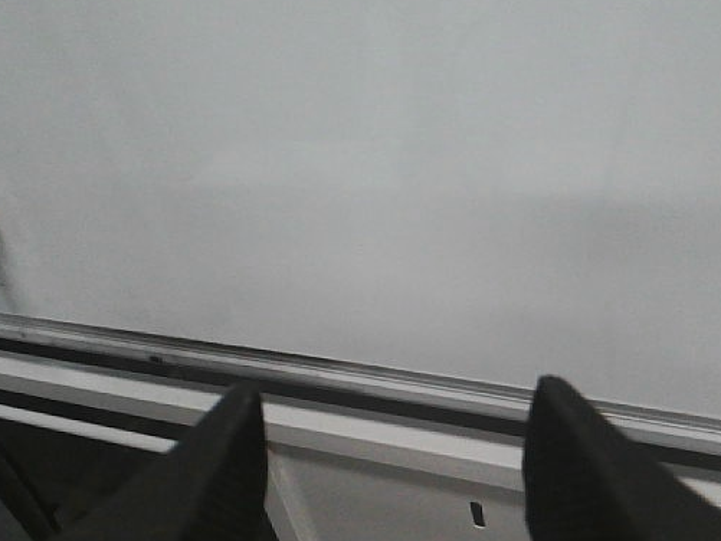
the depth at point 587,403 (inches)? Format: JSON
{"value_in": 4.0}
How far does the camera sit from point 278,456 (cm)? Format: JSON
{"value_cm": 45.7}
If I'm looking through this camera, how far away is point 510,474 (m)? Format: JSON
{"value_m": 0.366}
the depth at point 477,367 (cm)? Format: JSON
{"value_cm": 33.2}
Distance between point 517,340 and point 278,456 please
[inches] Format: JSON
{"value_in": 8.2}
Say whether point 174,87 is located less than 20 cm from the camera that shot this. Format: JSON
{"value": false}
